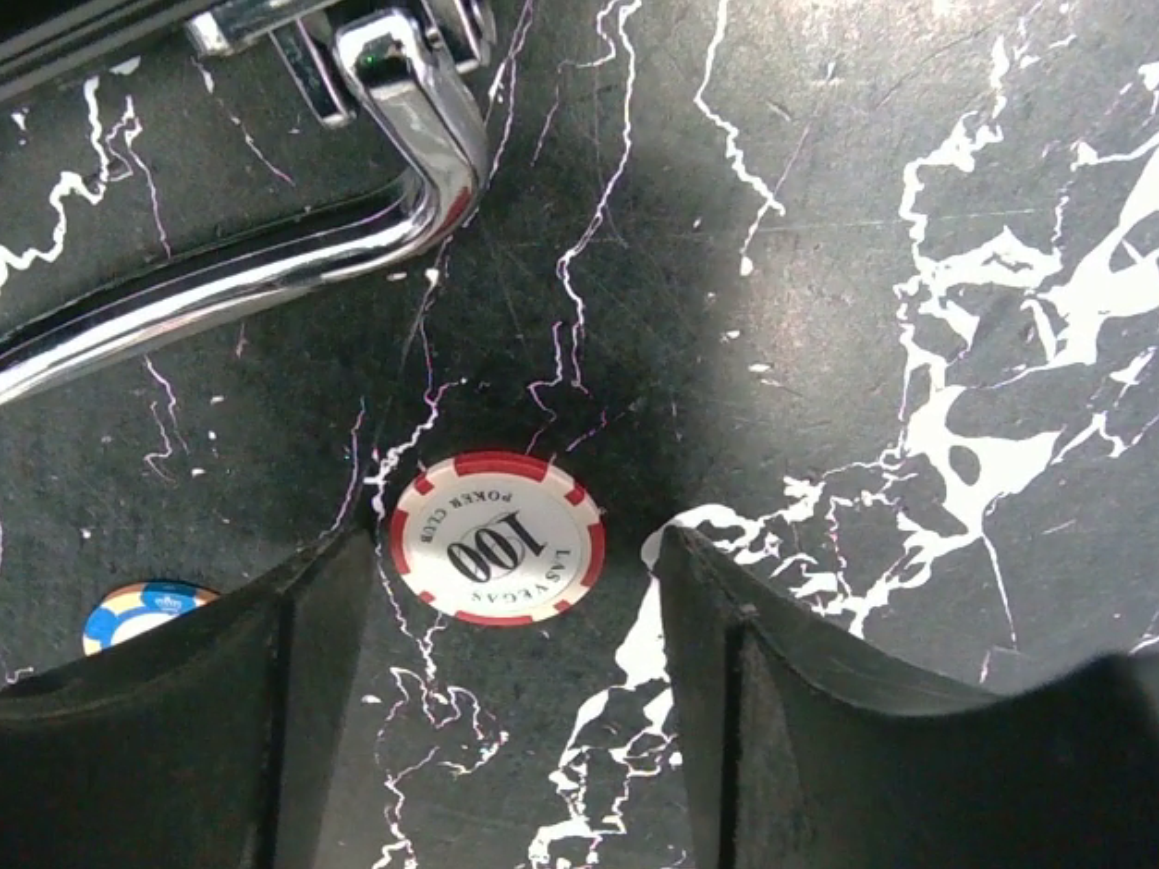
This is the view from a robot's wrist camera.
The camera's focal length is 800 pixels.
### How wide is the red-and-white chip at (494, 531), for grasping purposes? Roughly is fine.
Just about 0.04 meters.

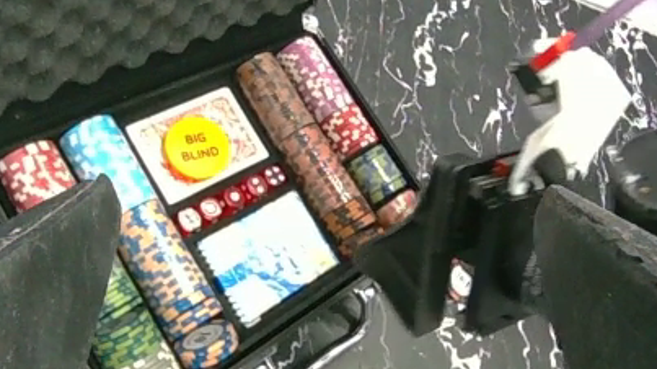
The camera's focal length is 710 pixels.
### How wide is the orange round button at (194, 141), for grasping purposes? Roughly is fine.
Just about 0.05 meters.

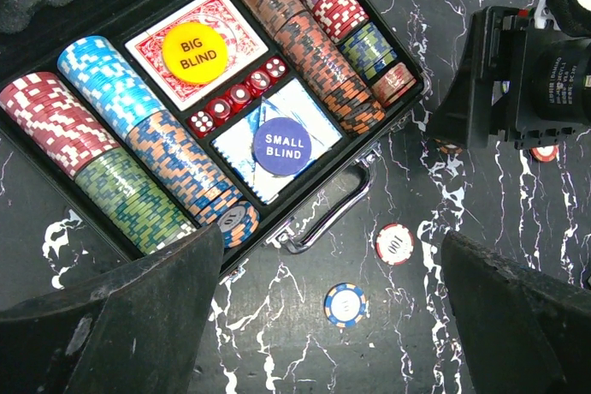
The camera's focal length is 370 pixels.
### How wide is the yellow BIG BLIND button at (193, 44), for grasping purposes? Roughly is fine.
Just about 0.05 meters.

